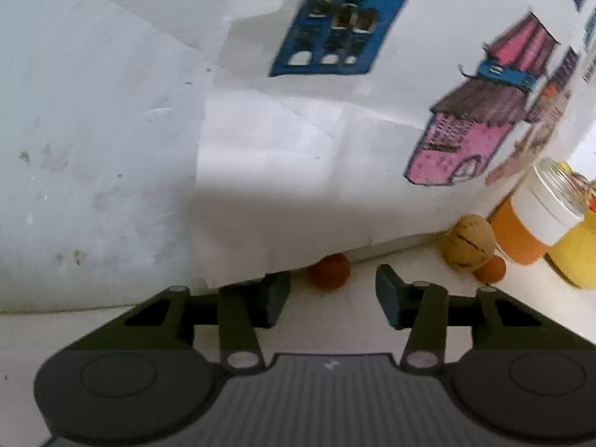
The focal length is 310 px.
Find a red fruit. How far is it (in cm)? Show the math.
Location: (329, 271)
Endpoints: (311, 285), (350, 262)
Apparent size = sqrt((350 - 311)^2 + (285 - 262)^2) = 45 px
True size: about 2.7 cm
Depth = focal length * true size / apparent size = 310 * 2.7 / 45 = 18.6 cm
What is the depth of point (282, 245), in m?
0.12
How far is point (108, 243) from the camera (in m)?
0.10
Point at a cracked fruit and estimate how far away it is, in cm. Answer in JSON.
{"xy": [468, 249], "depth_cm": 23.0}
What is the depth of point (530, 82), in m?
0.14
